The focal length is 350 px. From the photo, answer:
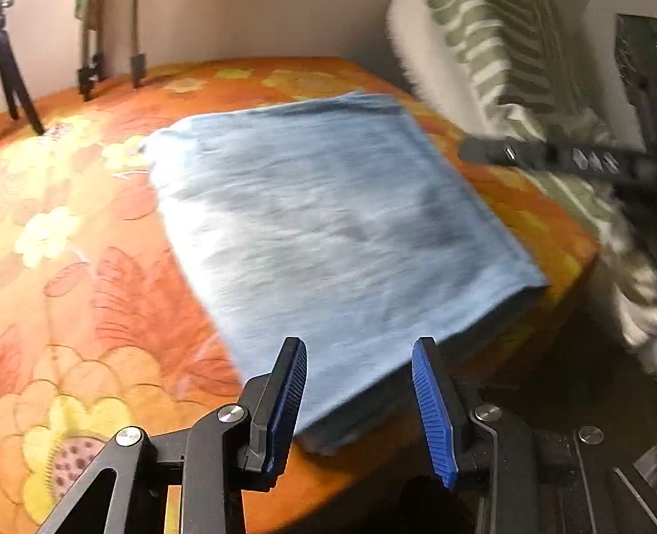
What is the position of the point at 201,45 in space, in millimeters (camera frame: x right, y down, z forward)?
(-223, -365, 483)

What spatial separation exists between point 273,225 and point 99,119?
0.321m

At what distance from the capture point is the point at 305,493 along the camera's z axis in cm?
14.9

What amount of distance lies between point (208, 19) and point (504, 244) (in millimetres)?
554

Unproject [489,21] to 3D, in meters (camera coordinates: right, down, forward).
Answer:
(0.265, -0.421, 0.451)

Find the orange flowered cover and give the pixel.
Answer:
(24, 276)

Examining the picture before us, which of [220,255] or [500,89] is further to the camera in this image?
[500,89]

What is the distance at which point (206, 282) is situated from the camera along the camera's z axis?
183 millimetres

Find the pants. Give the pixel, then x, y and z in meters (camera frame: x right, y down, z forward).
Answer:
(332, 219), at (0.003, -0.031, 0.233)

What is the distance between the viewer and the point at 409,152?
0.278 meters

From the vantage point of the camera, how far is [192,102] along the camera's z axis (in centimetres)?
39.6

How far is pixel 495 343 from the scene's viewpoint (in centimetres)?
22.5

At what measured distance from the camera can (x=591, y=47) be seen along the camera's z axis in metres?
0.754

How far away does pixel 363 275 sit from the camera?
210mm

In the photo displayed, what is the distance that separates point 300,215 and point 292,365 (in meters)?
0.140

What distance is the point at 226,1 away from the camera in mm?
444

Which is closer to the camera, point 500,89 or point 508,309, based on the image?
point 508,309

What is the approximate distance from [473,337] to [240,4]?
1.965 ft

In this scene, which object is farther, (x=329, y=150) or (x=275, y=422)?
(x=329, y=150)
